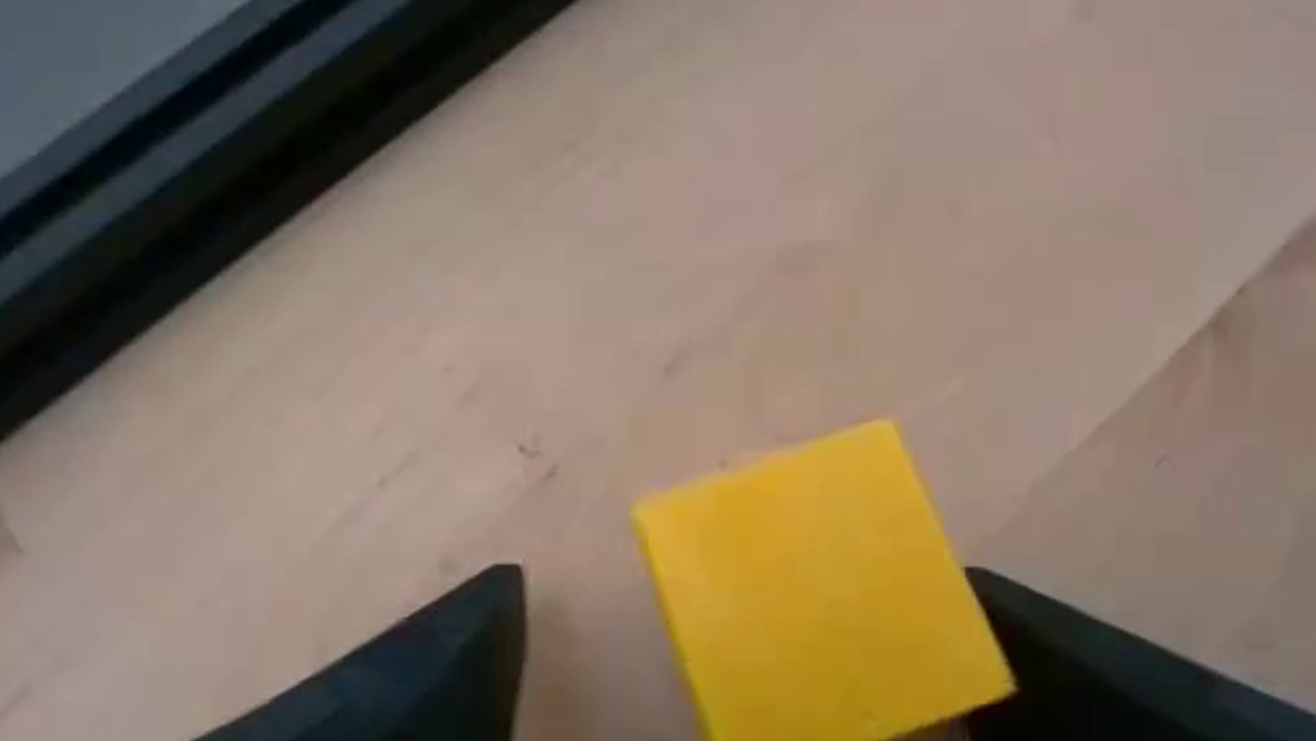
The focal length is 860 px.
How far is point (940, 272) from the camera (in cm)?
12.5
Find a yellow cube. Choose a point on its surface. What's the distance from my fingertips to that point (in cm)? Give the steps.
Where the fingertips would meet: pixel (735, 620), depth ≈ 11.0 cm
Yellow cube: pixel (839, 650), depth ≈ 8.1 cm
Forward = object depth − fingertip depth = 8.1 − 11.0 = -2.9 cm
Right of the fingertips ≈ 0.7 cm
Down from the fingertips ≈ -0.2 cm
Total distance = √(forward² + right² + down²) = √((-2.9)² + 0.7² + (-0.2)²) = 3.0 cm
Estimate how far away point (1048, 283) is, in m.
0.123
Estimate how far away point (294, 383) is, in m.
0.128
